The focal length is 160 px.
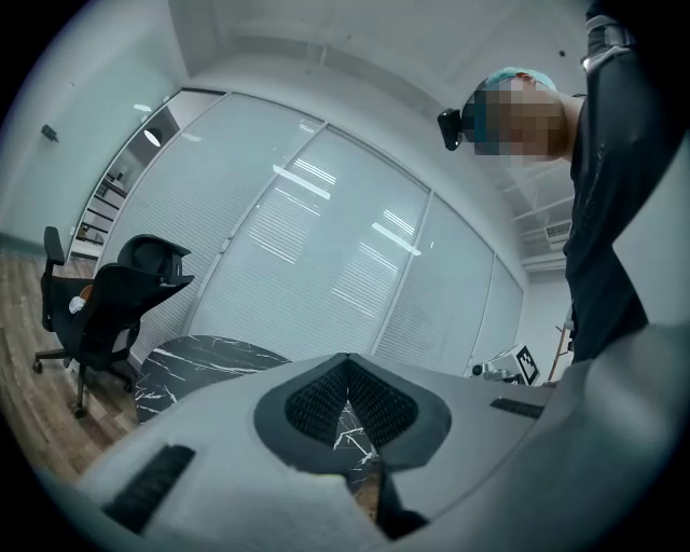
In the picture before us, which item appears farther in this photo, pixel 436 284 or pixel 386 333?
pixel 436 284

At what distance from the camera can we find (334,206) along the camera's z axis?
3.409 feet

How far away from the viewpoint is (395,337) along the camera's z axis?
1.052m

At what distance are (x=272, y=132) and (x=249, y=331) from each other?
1454 mm

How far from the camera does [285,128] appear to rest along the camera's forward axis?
3.285 ft

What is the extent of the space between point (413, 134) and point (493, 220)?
1414mm

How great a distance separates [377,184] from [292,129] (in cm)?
83.2

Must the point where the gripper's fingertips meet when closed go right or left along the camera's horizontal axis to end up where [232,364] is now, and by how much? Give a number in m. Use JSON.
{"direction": "left", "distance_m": 0.451}

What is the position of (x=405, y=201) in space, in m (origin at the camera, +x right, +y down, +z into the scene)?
(0.489, -0.597, 1.210)

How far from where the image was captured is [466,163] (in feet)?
5.139

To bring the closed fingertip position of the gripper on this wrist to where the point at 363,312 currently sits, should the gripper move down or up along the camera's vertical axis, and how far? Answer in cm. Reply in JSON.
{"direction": "down", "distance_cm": 18.5}

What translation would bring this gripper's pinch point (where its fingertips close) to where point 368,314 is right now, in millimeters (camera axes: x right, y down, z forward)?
(137, 201, 909)

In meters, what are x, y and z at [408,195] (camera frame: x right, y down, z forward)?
(0.518, -0.656, 1.226)

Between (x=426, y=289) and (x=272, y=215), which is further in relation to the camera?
(x=426, y=289)

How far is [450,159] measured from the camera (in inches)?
57.87

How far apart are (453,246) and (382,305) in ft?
2.958

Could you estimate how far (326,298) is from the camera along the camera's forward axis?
0.959 meters

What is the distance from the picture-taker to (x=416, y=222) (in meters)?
1.213

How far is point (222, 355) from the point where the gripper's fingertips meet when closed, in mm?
719

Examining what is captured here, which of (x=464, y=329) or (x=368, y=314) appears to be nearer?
(x=368, y=314)

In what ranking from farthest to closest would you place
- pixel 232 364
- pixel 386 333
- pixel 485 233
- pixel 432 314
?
pixel 485 233 > pixel 432 314 > pixel 386 333 > pixel 232 364

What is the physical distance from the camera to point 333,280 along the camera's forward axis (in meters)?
0.982

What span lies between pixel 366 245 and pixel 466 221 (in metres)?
1.193

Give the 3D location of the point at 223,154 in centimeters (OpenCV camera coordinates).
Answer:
(-88.3, -87.1, 85.4)

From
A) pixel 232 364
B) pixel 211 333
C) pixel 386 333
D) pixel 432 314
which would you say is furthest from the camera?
pixel 432 314

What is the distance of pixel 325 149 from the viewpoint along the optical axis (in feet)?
3.528

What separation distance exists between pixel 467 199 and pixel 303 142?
1721mm
